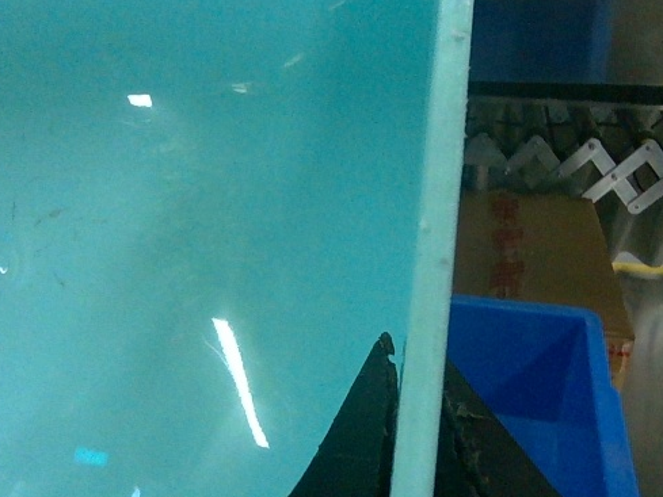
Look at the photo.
- pixel (46, 243) ↔ pixel (217, 42) distance (millimetres): 87
- pixel (217, 42) or pixel (487, 255) in front: pixel (217, 42)
- pixel (251, 305) depth (millimetres): 162
- pixel (114, 281) distance from viewpoint (millimetres): 176
- distance pixel (114, 281) to pixel (487, 255) (millimetres): 873
- pixel (46, 243) camera distance (millimetres): 184
- distance between pixel (286, 122) and pixel (251, 305) (millimetres): 58
